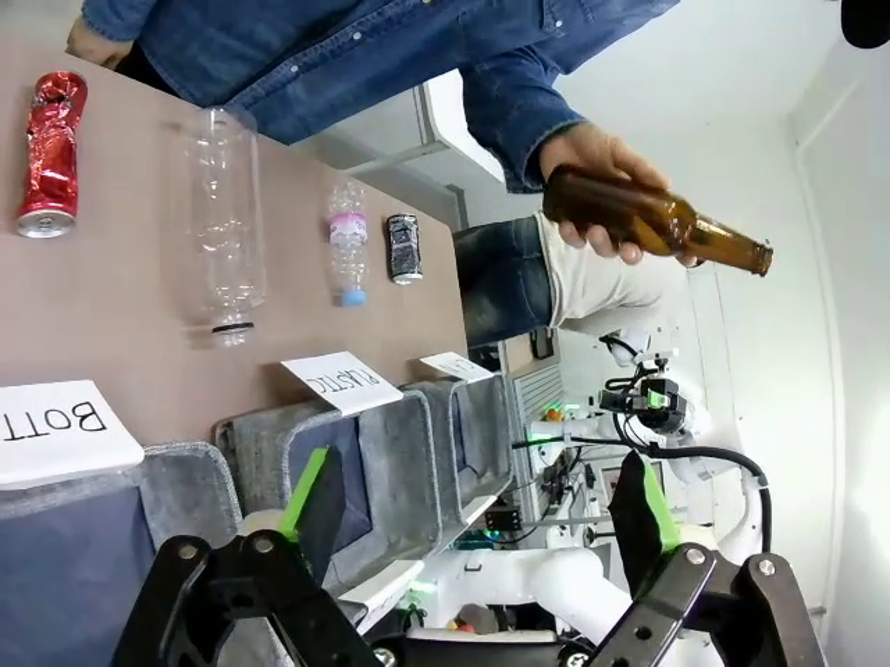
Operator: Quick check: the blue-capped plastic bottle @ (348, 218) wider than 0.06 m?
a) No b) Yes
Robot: a
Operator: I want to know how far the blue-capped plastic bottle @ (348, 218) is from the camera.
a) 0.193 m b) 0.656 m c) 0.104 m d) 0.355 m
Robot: b
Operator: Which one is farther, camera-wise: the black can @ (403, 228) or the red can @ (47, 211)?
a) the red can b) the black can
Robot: b
